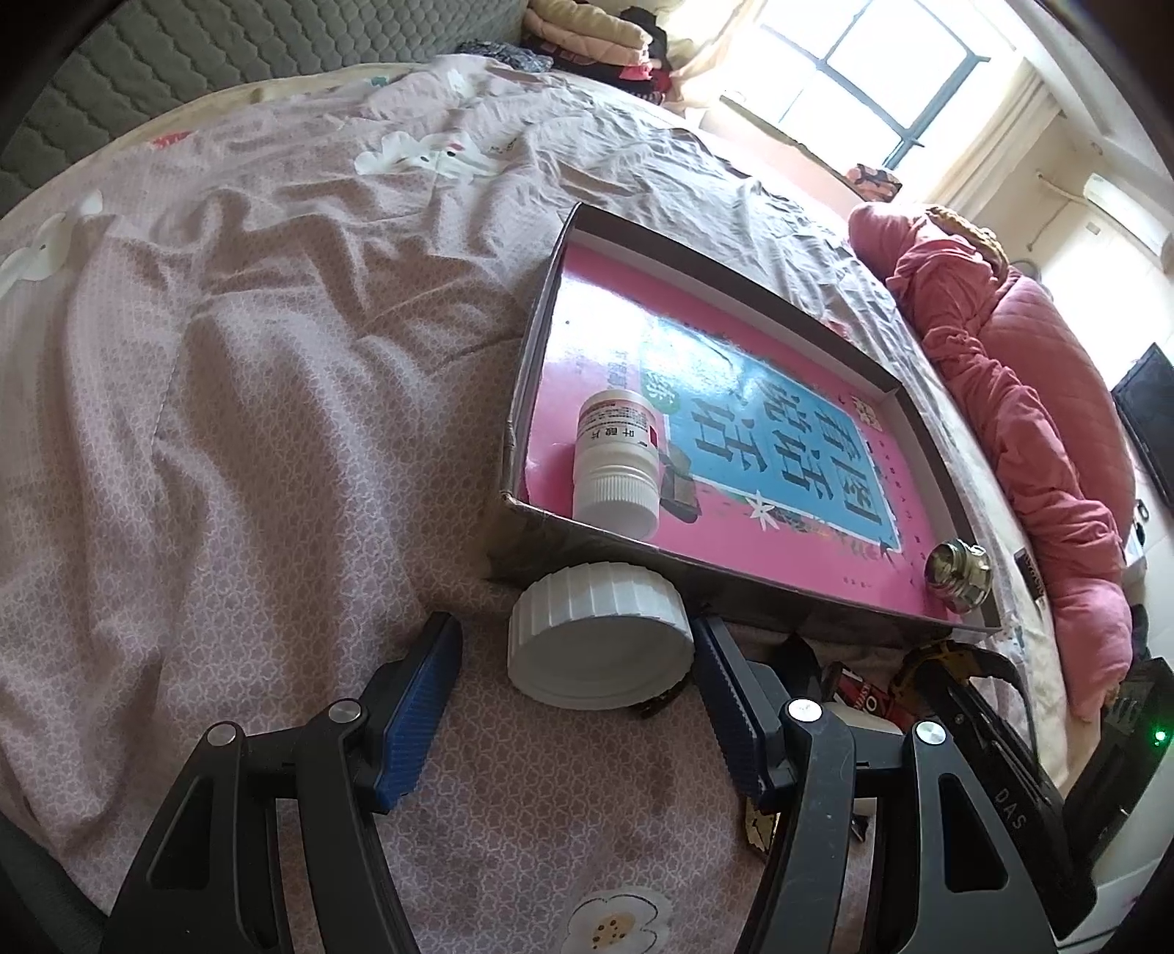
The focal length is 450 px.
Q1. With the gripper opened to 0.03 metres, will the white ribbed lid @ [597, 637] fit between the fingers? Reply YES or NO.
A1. NO

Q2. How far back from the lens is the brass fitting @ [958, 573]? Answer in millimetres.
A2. ~184 millimetres

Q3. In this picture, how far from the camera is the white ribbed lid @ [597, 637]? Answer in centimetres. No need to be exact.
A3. ~10 centimetres

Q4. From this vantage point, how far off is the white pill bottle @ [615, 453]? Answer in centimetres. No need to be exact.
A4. ~13 centimetres

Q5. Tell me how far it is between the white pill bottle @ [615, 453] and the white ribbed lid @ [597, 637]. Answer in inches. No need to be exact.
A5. ~2 inches

